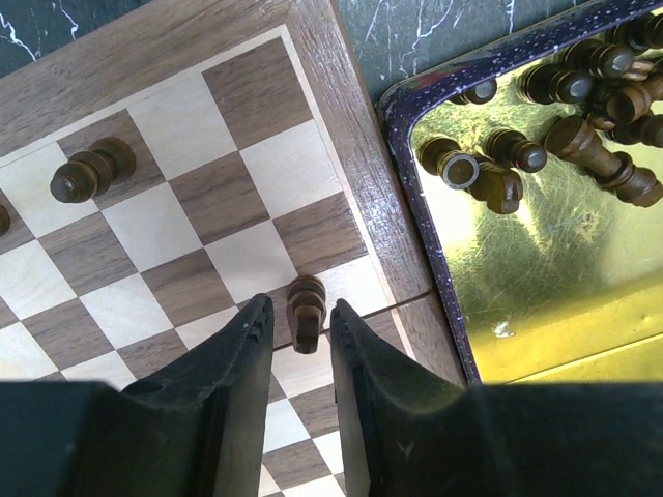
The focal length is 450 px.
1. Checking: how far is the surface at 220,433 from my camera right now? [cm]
Around 6.2 cm.
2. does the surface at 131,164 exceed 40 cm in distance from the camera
no
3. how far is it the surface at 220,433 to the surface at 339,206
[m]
Roughly 0.126 m.
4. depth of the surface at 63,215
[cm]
It's roughly 17.2 cm from the lens.
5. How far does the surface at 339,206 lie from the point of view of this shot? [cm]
About 17.9 cm from the camera.
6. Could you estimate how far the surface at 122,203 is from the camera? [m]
It's about 0.172 m away.
